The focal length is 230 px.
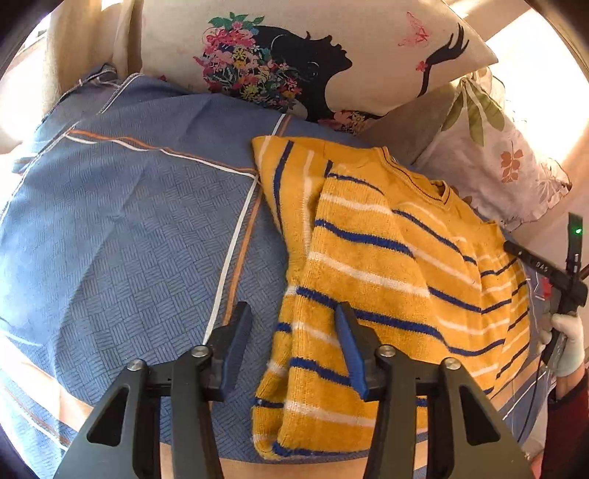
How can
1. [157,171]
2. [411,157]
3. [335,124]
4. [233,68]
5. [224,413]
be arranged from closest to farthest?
[224,413]
[157,171]
[233,68]
[335,124]
[411,157]

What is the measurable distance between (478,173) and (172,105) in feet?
1.575

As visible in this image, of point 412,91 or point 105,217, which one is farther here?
point 412,91

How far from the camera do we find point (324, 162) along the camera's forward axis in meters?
0.199

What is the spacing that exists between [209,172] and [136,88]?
180 millimetres

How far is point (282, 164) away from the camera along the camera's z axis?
0.177 meters

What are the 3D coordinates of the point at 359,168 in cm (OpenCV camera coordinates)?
(7.0, -8.4, 22.0)

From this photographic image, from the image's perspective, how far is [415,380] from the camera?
0.064 metres

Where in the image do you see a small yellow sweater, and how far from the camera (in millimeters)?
[387, 265], 125 millimeters

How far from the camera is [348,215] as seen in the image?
0.474 feet

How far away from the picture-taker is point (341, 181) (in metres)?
0.158

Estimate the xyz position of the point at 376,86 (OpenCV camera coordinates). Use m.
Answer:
(0.092, -0.179, 0.192)

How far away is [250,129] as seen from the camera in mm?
209

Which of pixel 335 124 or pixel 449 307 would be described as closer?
pixel 449 307

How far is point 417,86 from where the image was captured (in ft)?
0.596

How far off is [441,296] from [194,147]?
0.240 meters

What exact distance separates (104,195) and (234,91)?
0.184 meters

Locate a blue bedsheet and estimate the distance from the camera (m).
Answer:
(129,240), 0.115 m

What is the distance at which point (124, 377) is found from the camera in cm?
5.4
